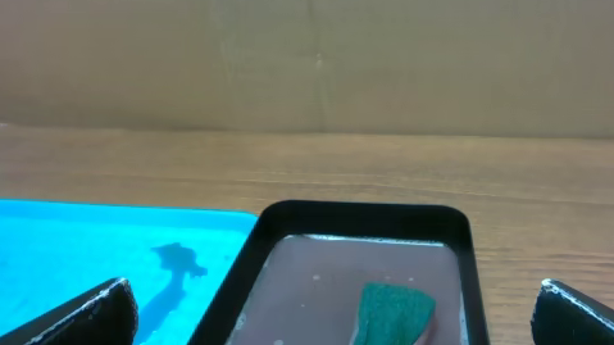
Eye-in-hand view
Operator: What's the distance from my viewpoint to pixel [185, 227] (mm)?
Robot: Roughly 455 mm.
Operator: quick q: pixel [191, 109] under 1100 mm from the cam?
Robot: Yes.
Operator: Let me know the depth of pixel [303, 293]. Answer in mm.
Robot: Roughly 349 mm.
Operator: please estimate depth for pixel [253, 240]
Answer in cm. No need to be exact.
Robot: Roughly 37 cm.
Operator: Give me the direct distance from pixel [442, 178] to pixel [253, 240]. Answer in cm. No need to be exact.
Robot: Roughly 25 cm.
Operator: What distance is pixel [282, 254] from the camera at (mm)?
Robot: Roughly 395 mm.
